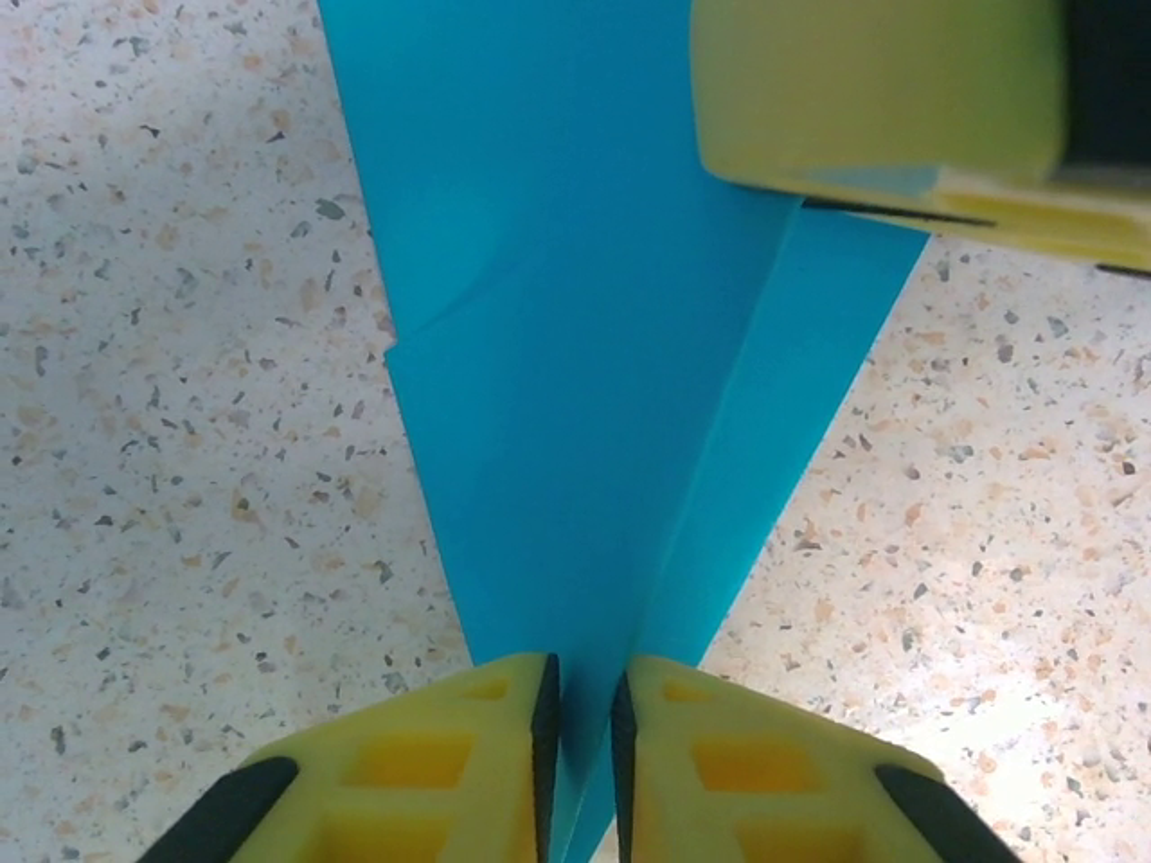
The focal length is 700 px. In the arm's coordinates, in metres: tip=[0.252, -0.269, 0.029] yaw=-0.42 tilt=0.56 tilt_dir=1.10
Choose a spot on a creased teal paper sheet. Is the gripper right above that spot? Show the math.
Creased teal paper sheet: at (637, 333)
Where the gripper would land: (583, 669)
Gap right in the picture ≈ 0.008 m
Gap up in the picture ≈ 0.049 m
Picture right, in the arm's axes = (cos(yaw), sin(yaw)) = (cos(-0.42), sin(-0.42)) = (0.913, -0.408)
Picture up, in the arm's axes = (-sin(yaw), cos(yaw)) = (0.408, 0.913)
Move = gap right · picture right + gap up · picture up = 0.008 · (0.913, -0.408) + 0.049 · (0.408, 0.913) = (0.027, 0.041) m
New position = tip + move = (0.252, -0.269) + (0.027, 0.041) = (0.279, -0.228) m
Distance to move = √(0.027² + 0.041²) = 0.049 m
Lined up (within 0.02 m)? 0.049 ≥ 0.02, so no
